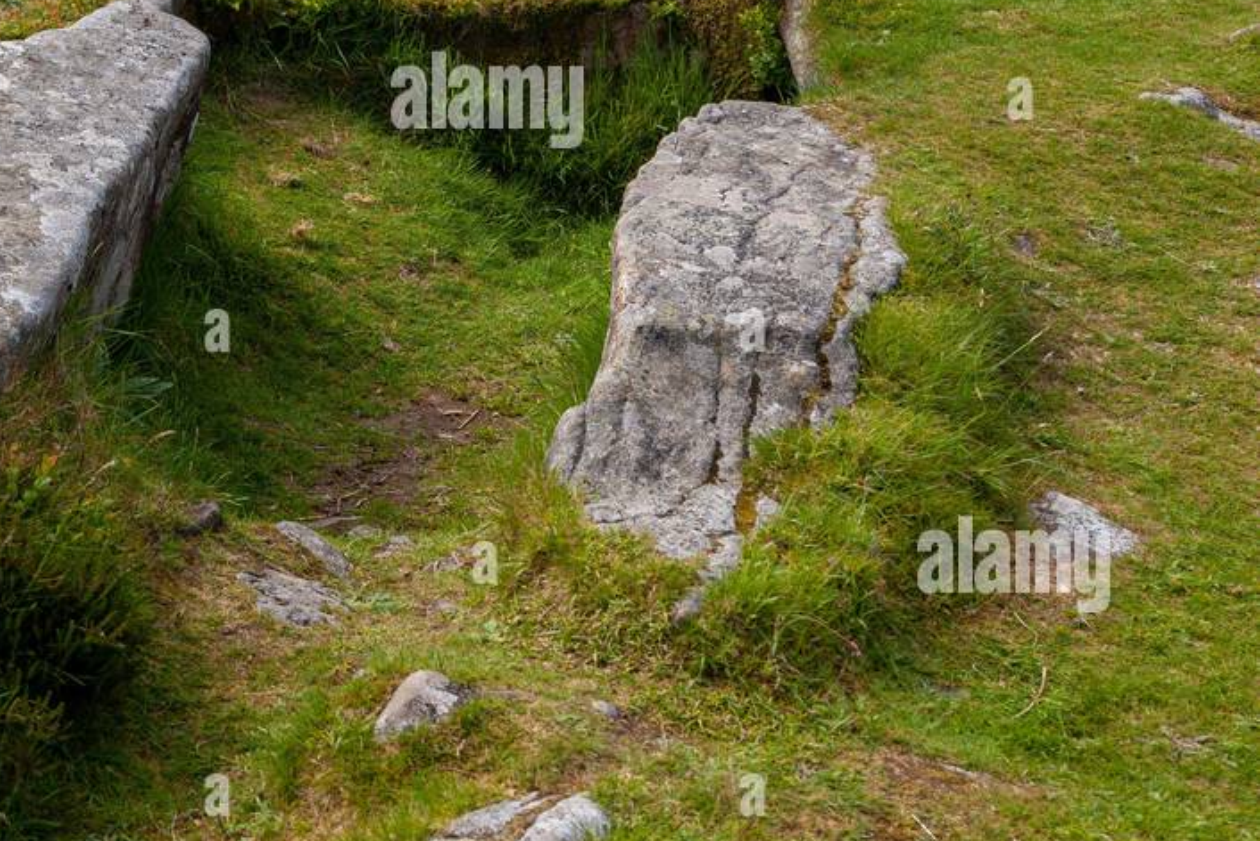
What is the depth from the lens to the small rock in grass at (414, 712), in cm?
374.0
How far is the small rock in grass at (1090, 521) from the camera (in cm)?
464.5
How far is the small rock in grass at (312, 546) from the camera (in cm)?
487.1
